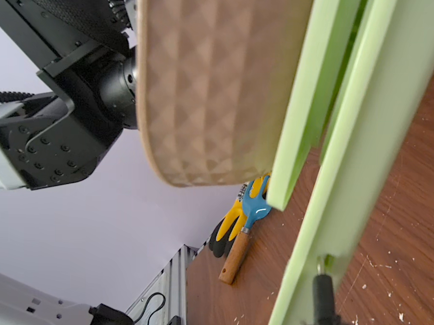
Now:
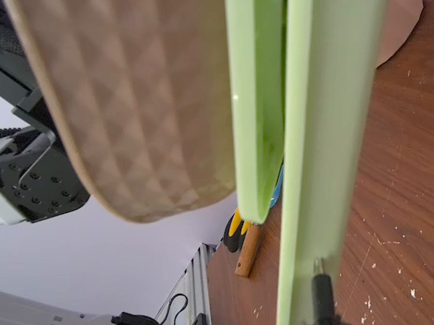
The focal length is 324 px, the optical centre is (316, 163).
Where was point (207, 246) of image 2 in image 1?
[189, 249]
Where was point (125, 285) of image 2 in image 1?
[98, 278]
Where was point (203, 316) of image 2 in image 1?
[178, 319]
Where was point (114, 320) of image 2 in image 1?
[91, 311]
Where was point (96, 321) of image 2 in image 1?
[74, 309]
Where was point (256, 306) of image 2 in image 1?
[237, 314]
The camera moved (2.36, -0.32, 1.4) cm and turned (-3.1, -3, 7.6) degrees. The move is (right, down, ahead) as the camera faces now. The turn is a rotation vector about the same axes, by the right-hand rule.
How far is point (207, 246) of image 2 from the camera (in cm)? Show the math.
In image 1: (189, 249)
Lens distortion: small, but non-square pixels can throw off triangulation
Estimated depth ≈ 75.4 cm
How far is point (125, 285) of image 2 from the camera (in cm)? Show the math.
In image 1: (98, 278)
Lens distortion: small, but non-square pixels can throw off triangulation
Estimated depth ≈ 73.0 cm
